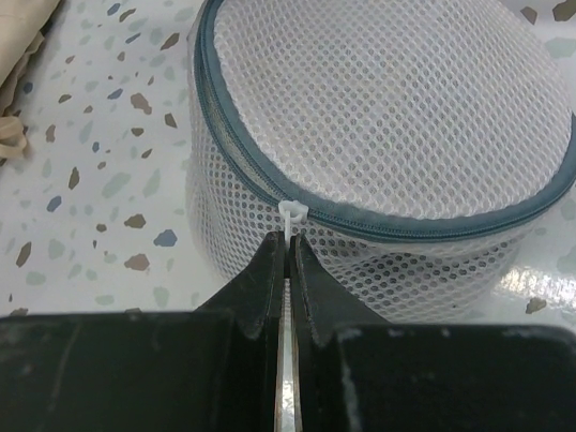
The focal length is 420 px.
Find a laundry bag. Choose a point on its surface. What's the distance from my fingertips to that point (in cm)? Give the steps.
Where the fingertips would meet: pixel (287, 243), depth ~ 14.9 cm
Laundry bag: pixel (381, 116), depth ~ 15.6 cm
Ahead = object depth - fingertip depth = 15.6 - 14.9 = 0.7 cm
Right of the fingertips ~ 3.5 cm
Down from the fingertips ~ -4.6 cm
Total distance = sqrt(ahead**2 + right**2 + down**2) = sqrt(0.7**2 + 3.5**2 + (-4.6)**2) = 5.8 cm
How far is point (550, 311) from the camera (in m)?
0.195
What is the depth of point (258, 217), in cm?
15.7
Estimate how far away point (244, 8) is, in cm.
17.4
